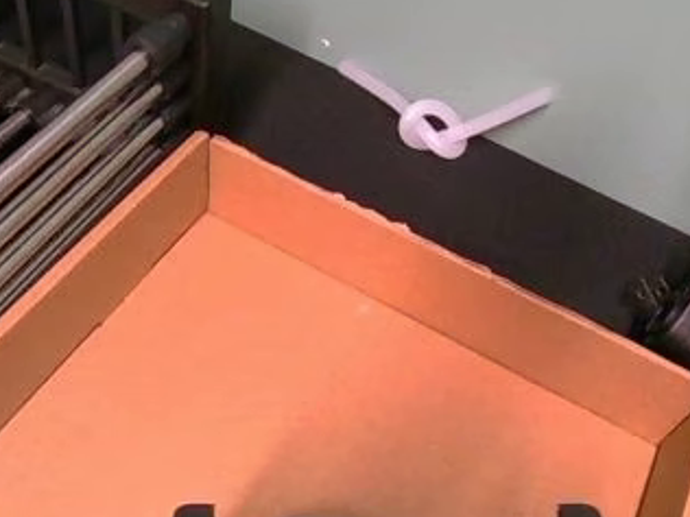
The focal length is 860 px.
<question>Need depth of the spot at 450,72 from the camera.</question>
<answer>37.6 centimeters.</answer>
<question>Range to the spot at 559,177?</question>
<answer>37.8 centimeters.</answer>
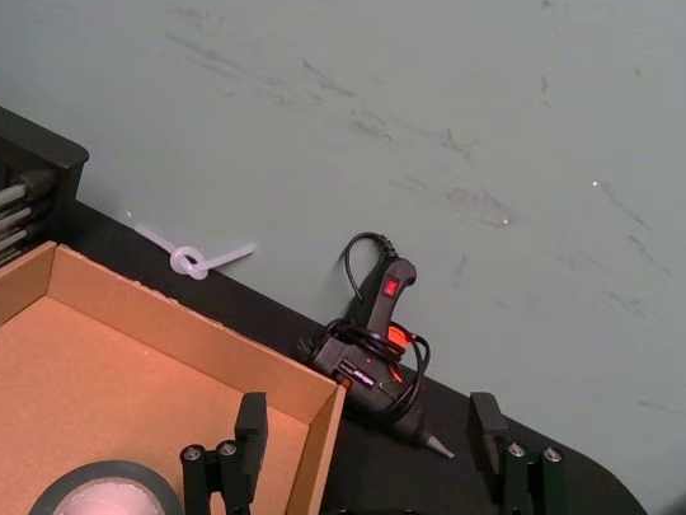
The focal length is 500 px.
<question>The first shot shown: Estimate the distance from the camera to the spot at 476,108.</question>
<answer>38.1 centimeters.</answer>
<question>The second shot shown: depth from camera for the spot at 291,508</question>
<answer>26.2 centimeters.</answer>
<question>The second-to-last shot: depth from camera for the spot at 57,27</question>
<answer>34.7 centimeters.</answer>
